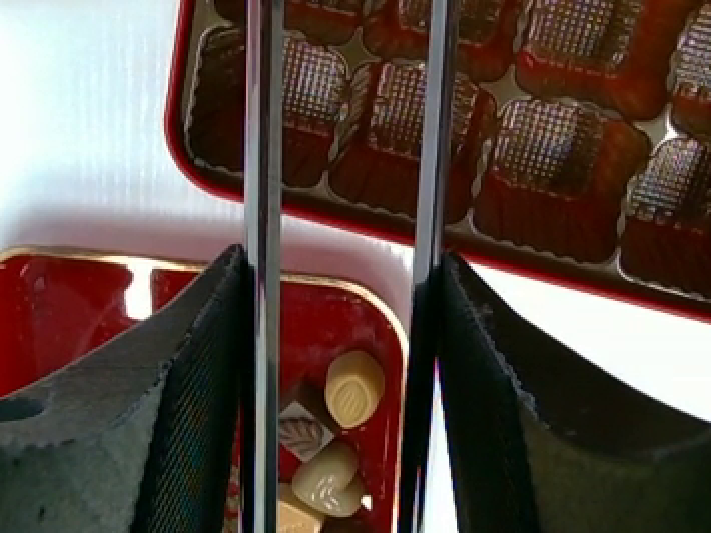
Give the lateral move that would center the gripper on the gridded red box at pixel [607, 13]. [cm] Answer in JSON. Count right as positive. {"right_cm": 7.5}
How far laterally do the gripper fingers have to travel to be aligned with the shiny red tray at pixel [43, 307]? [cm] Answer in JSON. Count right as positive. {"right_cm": -12.1}
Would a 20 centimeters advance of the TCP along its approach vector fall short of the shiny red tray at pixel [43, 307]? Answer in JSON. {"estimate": false}
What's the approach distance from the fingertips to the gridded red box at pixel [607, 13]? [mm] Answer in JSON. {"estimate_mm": 98}
